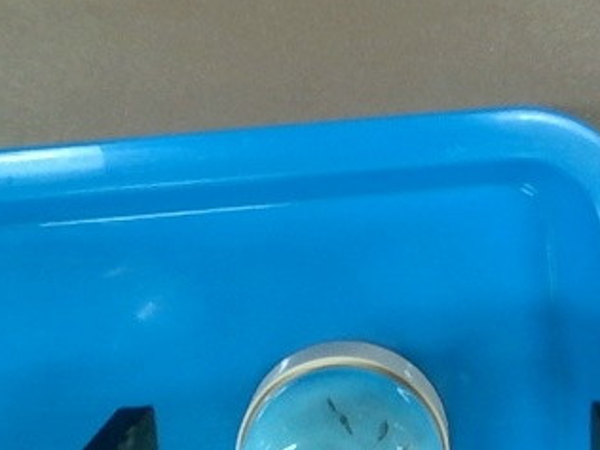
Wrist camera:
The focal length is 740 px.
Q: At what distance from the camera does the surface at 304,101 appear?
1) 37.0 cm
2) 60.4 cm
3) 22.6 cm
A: 3
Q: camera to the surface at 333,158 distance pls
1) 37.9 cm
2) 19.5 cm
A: 2
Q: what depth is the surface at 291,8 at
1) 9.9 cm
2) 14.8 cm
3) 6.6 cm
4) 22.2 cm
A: 4
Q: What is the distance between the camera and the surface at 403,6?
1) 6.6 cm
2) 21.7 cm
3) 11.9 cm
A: 2
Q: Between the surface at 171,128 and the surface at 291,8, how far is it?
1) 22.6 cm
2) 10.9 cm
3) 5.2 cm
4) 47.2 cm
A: 3
